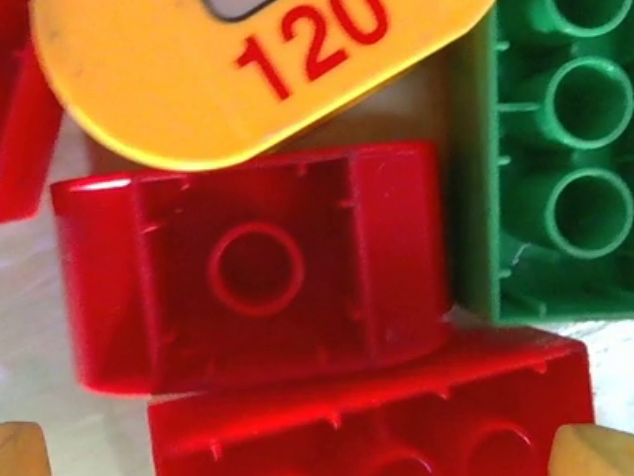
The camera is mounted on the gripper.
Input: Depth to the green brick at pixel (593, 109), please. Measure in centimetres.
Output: 9.7
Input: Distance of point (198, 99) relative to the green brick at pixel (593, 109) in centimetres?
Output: 6.1
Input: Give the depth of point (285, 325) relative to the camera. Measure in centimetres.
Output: 9.4
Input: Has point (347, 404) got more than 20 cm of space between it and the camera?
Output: no
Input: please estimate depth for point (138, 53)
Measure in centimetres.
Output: 7.6
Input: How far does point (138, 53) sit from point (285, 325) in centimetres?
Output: 4.4
